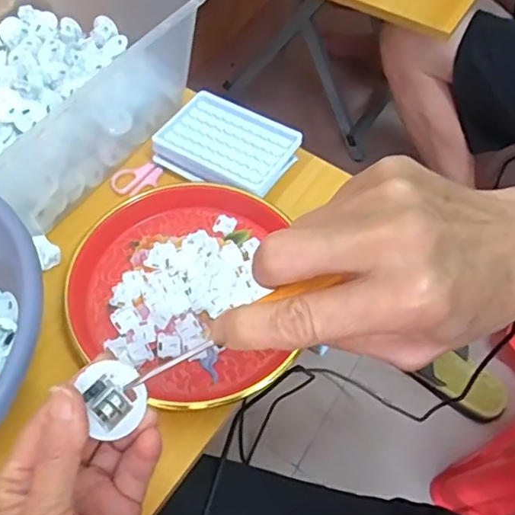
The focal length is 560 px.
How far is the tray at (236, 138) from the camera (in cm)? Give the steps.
Edge pixels: (167, 121), (284, 173)
Real size ~ 13.8 cm
Apparent size = sqrt((284 - 167)**2 + (173 - 121)**2) = 128 px
Distance from the camera = focal length * real size / apparent size = 560 * 13.8 / 128 = 60.4 cm
